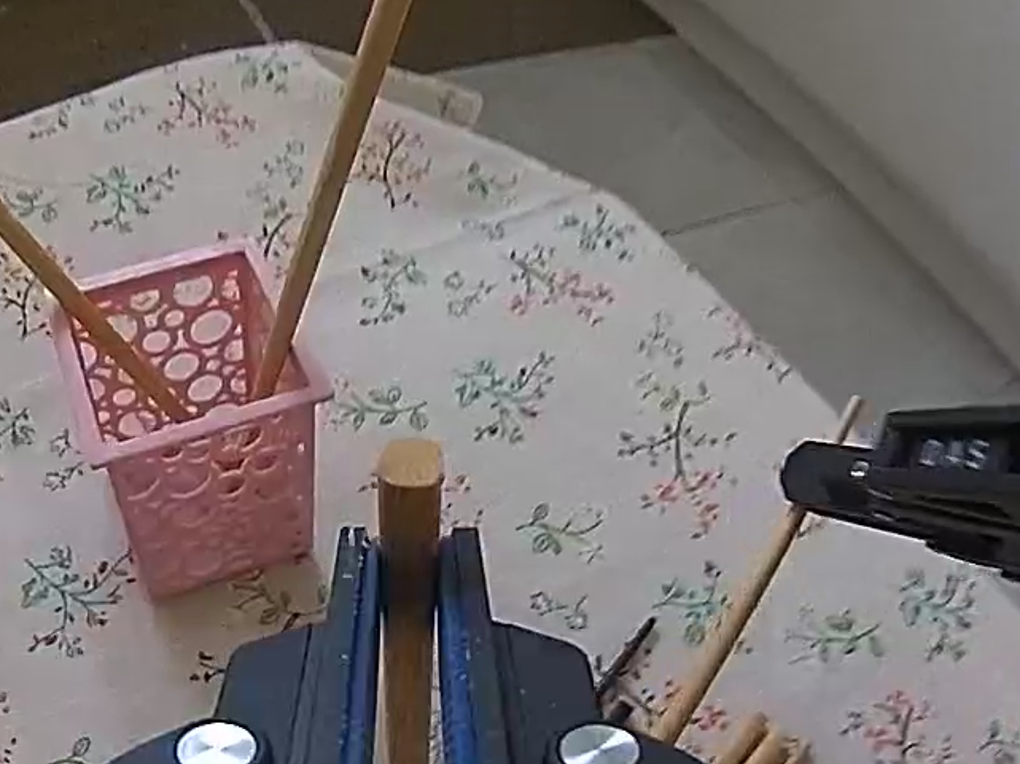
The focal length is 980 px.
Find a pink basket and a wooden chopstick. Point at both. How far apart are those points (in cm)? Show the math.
Pink basket: at (217, 497), depth ≈ 31.4 cm
Wooden chopstick: at (58, 280), depth ≈ 30.4 cm
Difference in the image plane ≈ 8.7 cm
Depth difference = 31.4 − 30.4 = 1.0 cm
Distance = √(difference in the image plane² + depth difference²) = √(8.7² + 1.0²) = 8.8 cm
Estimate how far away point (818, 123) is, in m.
0.999
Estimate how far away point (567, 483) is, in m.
0.402
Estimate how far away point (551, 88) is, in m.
1.074
